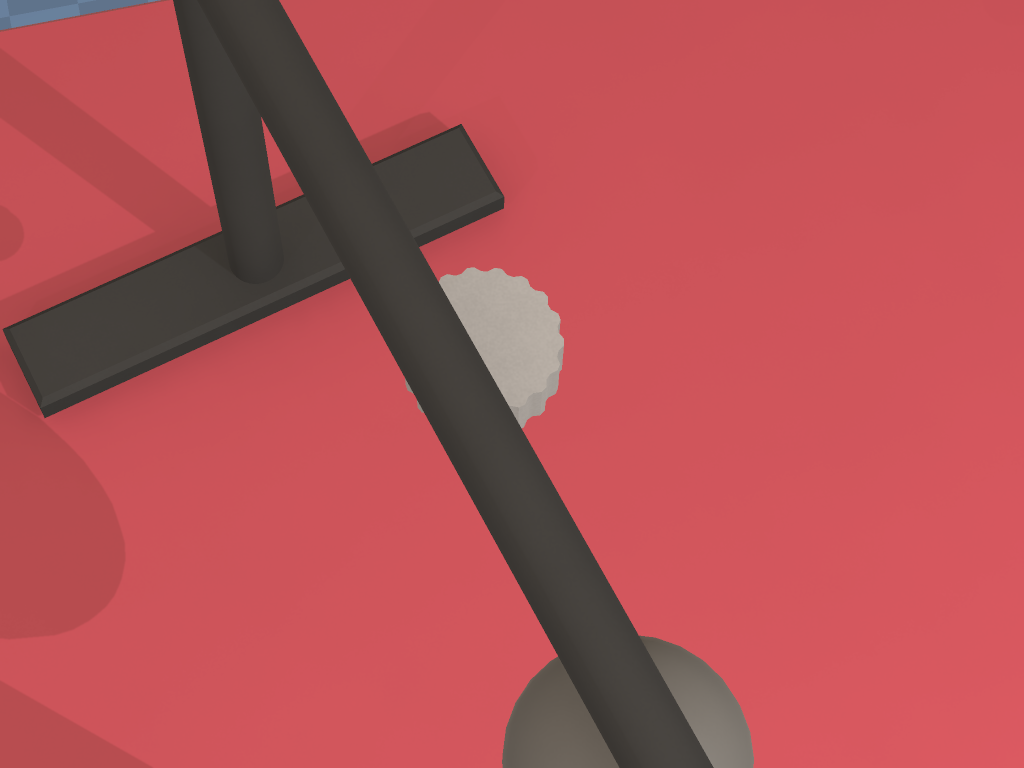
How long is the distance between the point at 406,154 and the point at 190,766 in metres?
0.206

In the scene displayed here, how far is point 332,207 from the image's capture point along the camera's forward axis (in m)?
0.532

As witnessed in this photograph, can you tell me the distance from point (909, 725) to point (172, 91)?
313 millimetres

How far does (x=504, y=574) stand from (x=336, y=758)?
7.5 cm

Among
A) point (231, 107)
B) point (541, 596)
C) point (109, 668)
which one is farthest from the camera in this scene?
point (109, 668)

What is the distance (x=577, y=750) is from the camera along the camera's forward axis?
0.508m

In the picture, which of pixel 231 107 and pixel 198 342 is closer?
pixel 231 107

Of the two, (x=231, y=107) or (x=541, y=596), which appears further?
(x=231, y=107)

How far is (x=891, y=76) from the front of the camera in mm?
783

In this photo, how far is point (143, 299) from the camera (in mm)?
733

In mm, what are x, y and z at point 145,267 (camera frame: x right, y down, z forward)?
(-115, -36, 738)

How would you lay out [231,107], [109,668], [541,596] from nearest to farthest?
[541,596]
[231,107]
[109,668]

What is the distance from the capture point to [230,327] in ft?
2.416

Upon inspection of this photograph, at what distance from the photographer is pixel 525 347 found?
554 mm

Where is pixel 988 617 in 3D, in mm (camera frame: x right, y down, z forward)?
(143, 70, 708)

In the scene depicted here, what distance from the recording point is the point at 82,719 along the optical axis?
0.692 meters

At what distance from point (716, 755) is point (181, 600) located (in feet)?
0.797

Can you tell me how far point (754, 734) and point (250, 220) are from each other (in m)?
0.212

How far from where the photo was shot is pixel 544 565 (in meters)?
0.497

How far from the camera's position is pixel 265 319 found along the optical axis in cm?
74.4

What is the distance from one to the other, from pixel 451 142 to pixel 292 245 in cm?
6.2

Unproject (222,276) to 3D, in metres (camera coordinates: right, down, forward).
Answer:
(-0.091, -0.034, 0.737)
